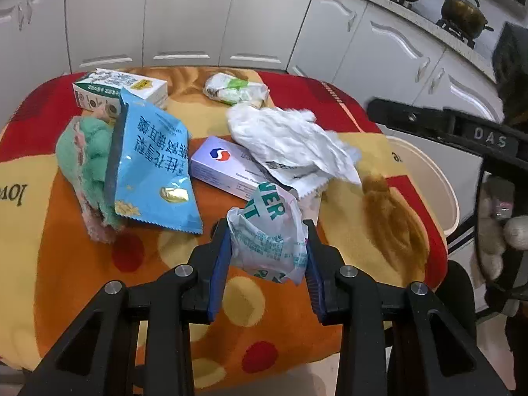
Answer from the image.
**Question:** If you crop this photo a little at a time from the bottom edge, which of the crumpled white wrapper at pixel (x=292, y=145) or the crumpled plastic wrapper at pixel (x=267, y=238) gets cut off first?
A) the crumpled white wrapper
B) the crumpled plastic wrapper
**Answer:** B) the crumpled plastic wrapper

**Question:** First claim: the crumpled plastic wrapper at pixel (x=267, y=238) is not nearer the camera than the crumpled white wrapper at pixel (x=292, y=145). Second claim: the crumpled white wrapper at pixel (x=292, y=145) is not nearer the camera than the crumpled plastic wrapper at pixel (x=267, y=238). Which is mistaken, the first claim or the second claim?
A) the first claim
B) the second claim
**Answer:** A) the first claim

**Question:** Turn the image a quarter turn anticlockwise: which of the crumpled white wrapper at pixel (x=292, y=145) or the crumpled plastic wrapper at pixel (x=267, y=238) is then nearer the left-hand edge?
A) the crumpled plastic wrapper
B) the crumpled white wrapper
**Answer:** B) the crumpled white wrapper

